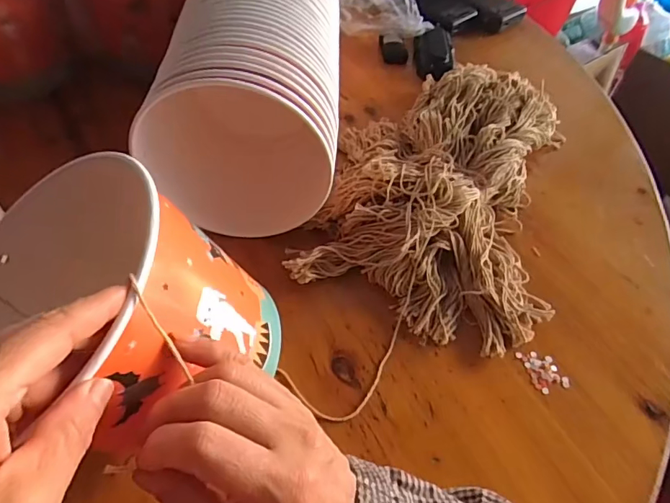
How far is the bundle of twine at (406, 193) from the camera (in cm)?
48.6
